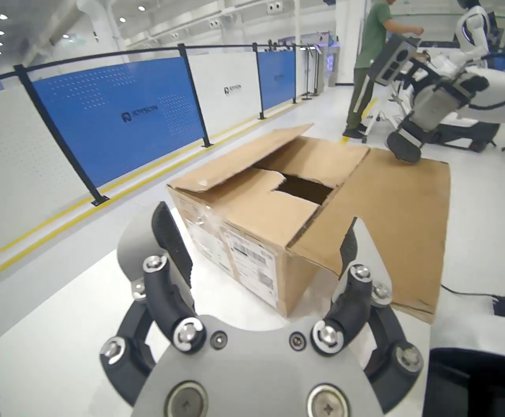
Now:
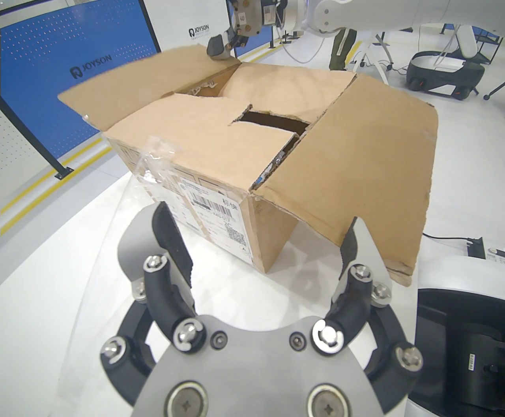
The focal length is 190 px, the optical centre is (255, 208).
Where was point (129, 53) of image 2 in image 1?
[172, 105]
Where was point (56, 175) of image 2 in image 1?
[92, 202]
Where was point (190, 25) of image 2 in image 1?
[225, 84]
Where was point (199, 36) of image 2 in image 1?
[232, 93]
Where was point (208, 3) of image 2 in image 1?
[242, 67]
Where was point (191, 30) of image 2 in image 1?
[226, 88]
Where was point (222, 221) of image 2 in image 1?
[255, 266]
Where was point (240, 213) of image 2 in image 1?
[274, 263]
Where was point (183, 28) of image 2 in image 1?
[219, 86]
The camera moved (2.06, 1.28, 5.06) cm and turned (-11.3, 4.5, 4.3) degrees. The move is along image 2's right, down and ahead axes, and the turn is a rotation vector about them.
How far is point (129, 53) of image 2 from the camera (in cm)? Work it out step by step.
Same point in image 1: (172, 105)
Lens distortion: too large to triangulate
Depth ≈ 166.5 cm
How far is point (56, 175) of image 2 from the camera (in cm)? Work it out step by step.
Same point in image 1: (92, 202)
Lens distortion: too large to triangulate
Depth ≈ 147.8 cm
